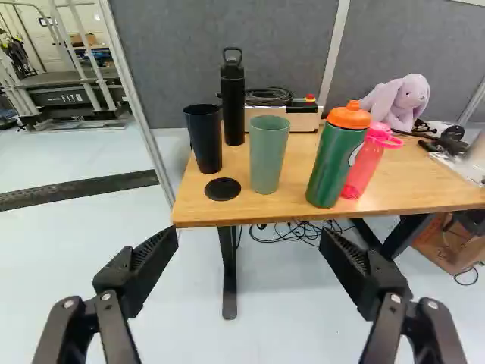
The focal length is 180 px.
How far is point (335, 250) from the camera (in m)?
0.151
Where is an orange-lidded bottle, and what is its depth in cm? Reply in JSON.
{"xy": [336, 160], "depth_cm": 33.4}
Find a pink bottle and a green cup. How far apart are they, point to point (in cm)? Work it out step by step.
Pink bottle: at (366, 167), depth ≈ 38.1 cm
Green cup: at (267, 155), depth ≈ 37.3 cm
Difference across the image ≈ 21.2 cm
Depth difference = 38.1 − 37.3 = 0.8 cm
Distance = √(difference across the image² + depth difference²) = √(21.2² + 0.8²) = 21.2 cm
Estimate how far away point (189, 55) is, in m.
0.711
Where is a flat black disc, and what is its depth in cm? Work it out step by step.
Location: (222, 189)
Opposite edges: (204, 189), (240, 189)
Size in the image = 240 − 204 = 36 px
Real size ≈ 9.2 cm
Depth = focal length × real size ÷ size in the image = 180 × 9.2 ÷ 36 = 46.0 cm
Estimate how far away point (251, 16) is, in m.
0.652
